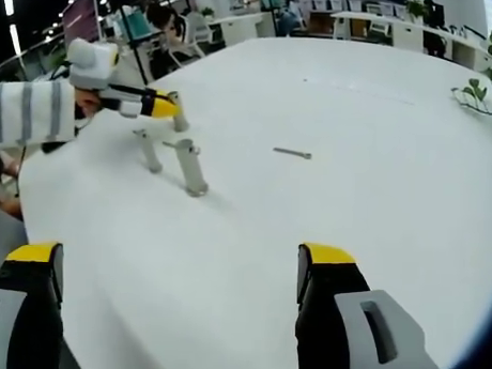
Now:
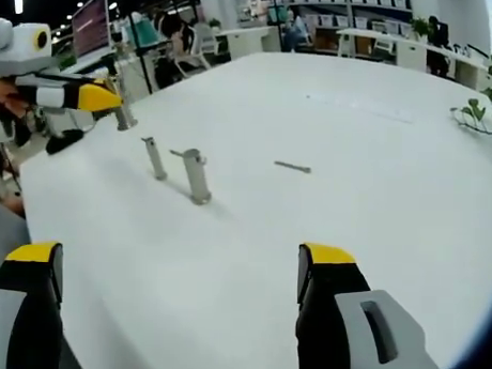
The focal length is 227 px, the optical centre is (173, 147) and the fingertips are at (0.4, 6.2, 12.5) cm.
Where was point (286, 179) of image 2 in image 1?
[284, 166]
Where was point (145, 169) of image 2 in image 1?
[140, 163]
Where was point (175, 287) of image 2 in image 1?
[175, 284]
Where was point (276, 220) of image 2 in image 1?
[275, 210]
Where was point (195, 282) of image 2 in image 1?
[194, 279]
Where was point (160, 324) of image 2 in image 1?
[163, 322]
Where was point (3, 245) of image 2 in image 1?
[3, 246]
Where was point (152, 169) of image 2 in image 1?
[146, 162]
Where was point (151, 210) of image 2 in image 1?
[147, 205]
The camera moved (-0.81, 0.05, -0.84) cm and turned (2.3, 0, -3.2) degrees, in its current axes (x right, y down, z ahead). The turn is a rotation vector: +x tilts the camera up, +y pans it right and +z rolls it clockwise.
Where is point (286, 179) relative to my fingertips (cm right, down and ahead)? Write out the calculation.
Same point in image 1: (284, 166)
Lens distortion: too large to triangulate
Depth ≈ 25.6 cm
Right of the camera ≈ 14.0 cm
Down from the camera ≈ 4.0 cm
Offset = (right, down, depth) - fingertips = (14.0, 4.0, 25.6) - (0.4, 6.2, 12.5) = (13.6, -2.2, 13.1) cm
Would closing now pinch that exact spot? no
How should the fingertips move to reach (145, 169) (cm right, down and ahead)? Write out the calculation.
Same point in image 1: (140, 163)
Lens distortion: small
With the camera's turn undone = (140, 163) rotated by (-2.3, 0, 3.2) degrees = (139, 170)
Shift in x = 139 - 145 = -6 px, too small to triangulate
Depth ≈ 35.5 cm
Right of the camera = (x - centre x) · depth / focal length = (145 - 173) · 35.5 / 227 = -4.4 cm
Down from the camera = (y - centre y) · depth / focal length = (169 - 147) · 35.5 / 227 = 3.4 cm
Offset = (right, down, depth) - fingertips = (-4.4, 3.4, 35.5) - (0.4, 6.2, 12.5) = (-4.8, -2.8, 23.0) cm
Would closing now pinch that exact spot? no
